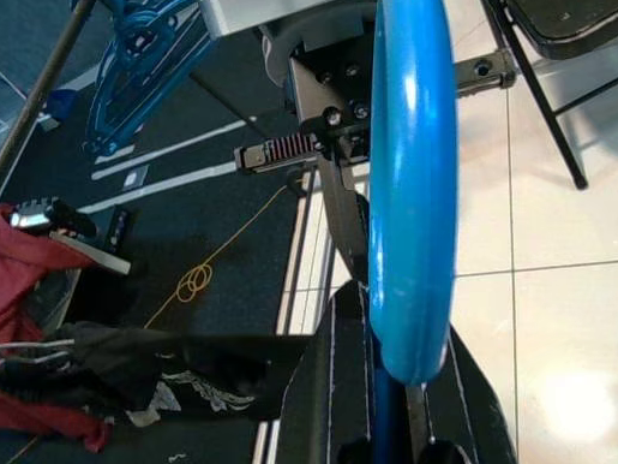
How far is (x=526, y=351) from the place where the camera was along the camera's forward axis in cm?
90.7

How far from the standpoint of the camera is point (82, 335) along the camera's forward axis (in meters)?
0.515

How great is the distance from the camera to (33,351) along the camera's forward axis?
0.512 meters

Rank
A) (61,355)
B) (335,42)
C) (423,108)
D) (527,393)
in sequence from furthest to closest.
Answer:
(527,393) > (61,355) > (335,42) > (423,108)

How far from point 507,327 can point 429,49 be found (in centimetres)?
98.6

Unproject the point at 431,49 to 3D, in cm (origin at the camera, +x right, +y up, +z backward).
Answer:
(1.5, 2.3, -5.9)

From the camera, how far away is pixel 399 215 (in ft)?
0.188

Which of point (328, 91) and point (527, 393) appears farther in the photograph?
point (527, 393)

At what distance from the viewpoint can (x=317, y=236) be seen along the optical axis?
1.306 meters

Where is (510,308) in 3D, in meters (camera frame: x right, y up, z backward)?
(0.407, -0.153, -0.957)

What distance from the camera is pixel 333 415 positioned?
6.9cm

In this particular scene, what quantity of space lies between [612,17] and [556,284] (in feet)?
1.604

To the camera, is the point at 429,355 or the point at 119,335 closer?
the point at 429,355

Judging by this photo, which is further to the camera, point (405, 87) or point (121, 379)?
point (121, 379)

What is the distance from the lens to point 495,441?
6.6 cm

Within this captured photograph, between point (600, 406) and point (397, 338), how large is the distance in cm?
93.6

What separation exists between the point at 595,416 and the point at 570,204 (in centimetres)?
41.8

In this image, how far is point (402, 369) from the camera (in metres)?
0.061

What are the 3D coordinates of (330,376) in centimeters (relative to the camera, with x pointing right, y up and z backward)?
(0.3, -2.2, -7.4)

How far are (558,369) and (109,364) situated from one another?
760mm

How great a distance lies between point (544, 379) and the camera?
34.25 inches

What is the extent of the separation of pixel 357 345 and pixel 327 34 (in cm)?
11.2

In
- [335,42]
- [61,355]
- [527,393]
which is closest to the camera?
[335,42]
